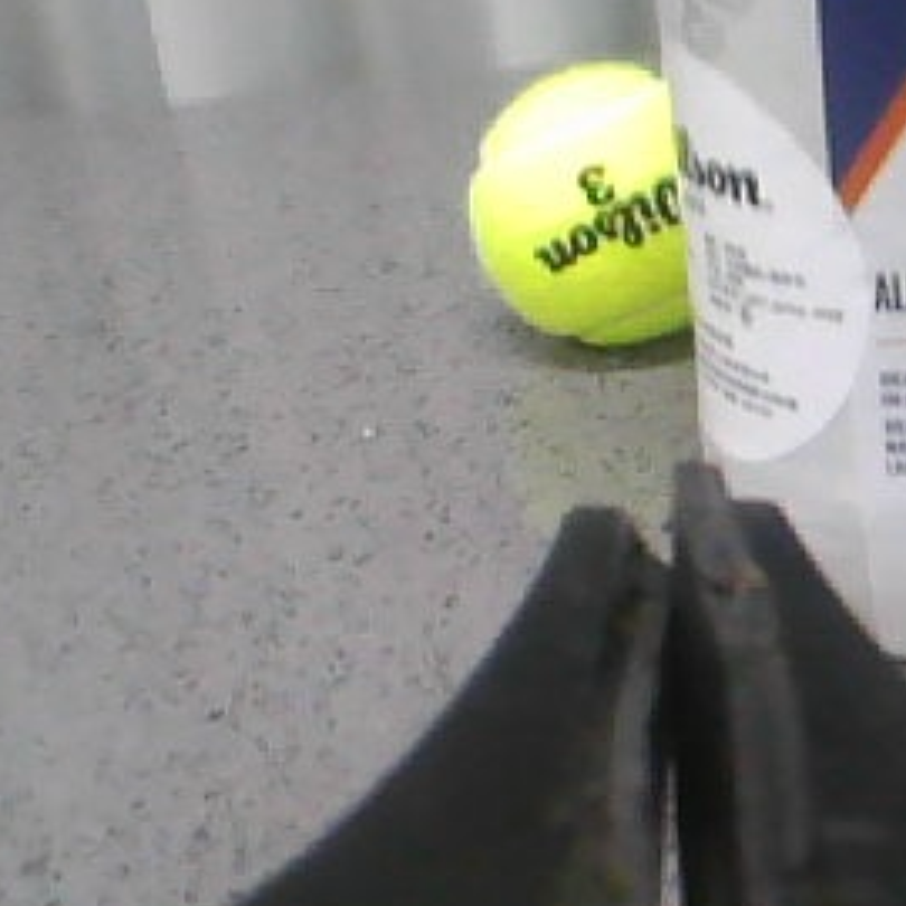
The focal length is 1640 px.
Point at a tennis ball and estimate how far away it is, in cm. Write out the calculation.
Pixel: (575, 213)
Opposite edges: (560, 72), (589, 343)
Apparent size = √((589 - 560)² + (343 - 72)²) = 273 px
Real size ≈ 6.4 cm
Depth = focal length × real size / apparent size = 1640 × 6.4 / 273 = 38.4 cm
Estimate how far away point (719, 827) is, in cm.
9.3
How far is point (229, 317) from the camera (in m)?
0.450
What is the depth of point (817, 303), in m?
0.242
